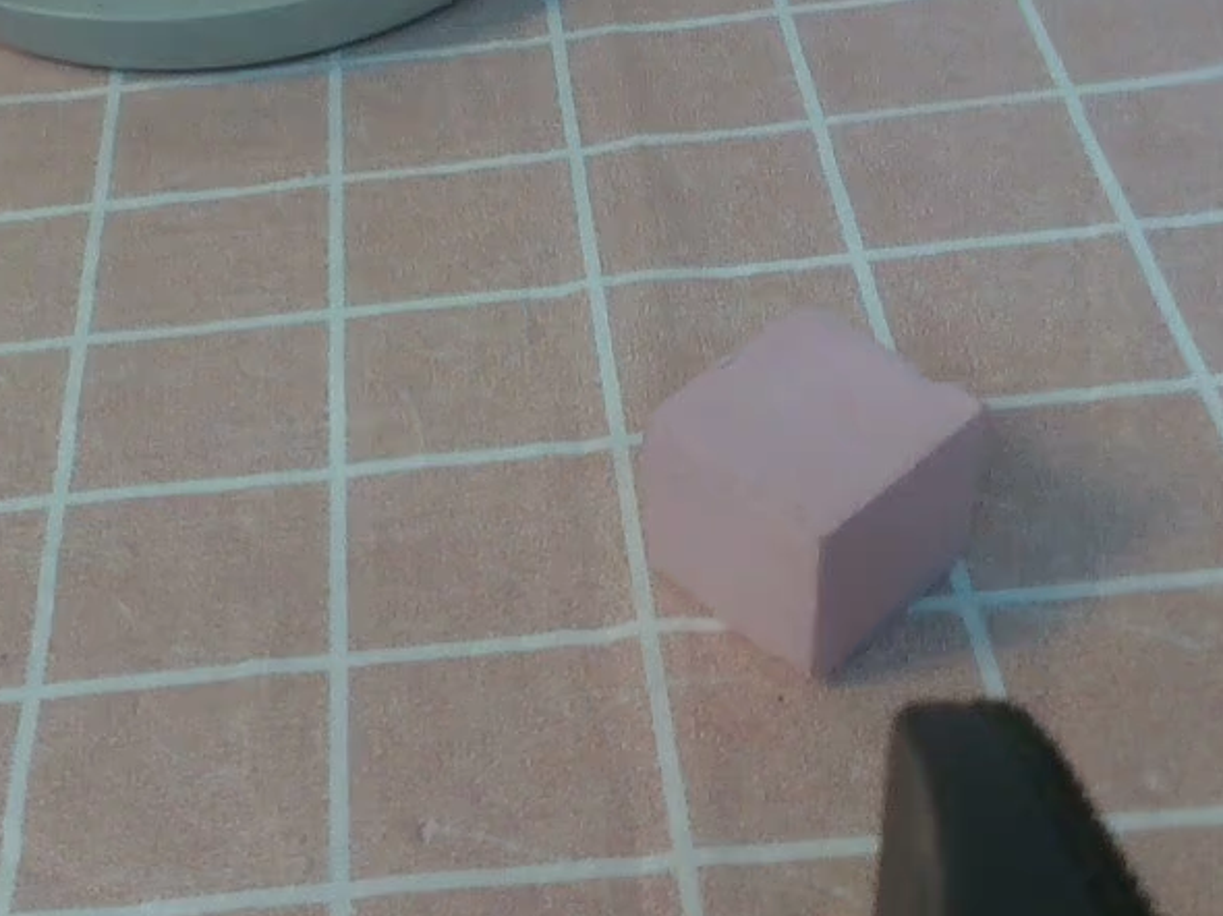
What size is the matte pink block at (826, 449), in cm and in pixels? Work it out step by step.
Real size ≈ 4.7 cm
Edge pixels: (727, 622), (884, 349)
Size in the image = sqrt((884 - 727)^2 + (622 - 349)^2) = 315 px
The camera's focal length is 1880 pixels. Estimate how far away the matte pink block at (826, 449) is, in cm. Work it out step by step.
Distance from the camera = focal length * real size / size in the image = 1880 * 4.7 / 315 = 28.1 cm
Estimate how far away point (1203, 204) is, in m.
0.346
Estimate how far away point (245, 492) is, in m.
0.322
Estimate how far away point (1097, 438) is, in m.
0.308
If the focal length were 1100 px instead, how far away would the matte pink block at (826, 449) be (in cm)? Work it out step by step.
Distance from the camera = focal length * real size / size in the image = 1100 * 4.7 / 315 = 16.4 cm
